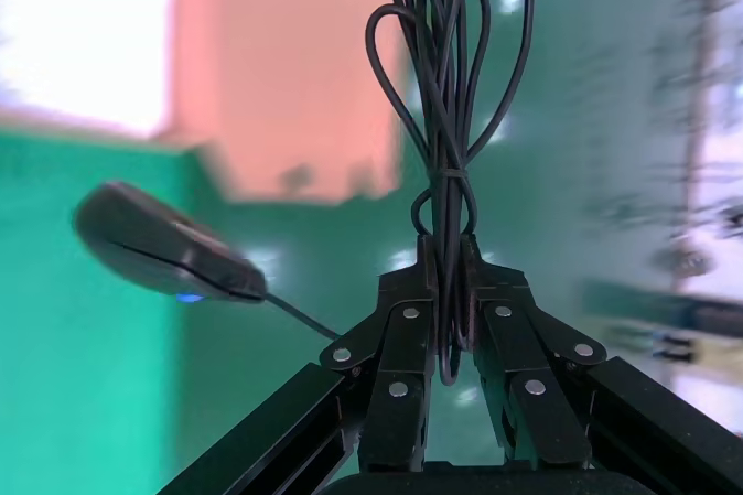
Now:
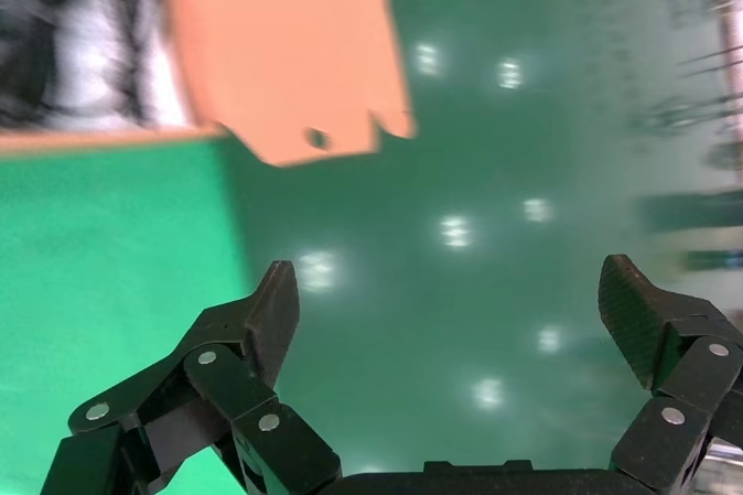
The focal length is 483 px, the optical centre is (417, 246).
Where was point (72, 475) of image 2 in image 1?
on the gripper
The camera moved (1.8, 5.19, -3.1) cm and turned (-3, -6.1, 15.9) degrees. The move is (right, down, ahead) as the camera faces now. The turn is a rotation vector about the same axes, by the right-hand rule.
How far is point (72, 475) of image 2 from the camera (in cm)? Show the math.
In image 1: it moves with the camera, so can't triangulate
Estimated depth ≈ 7.4 cm
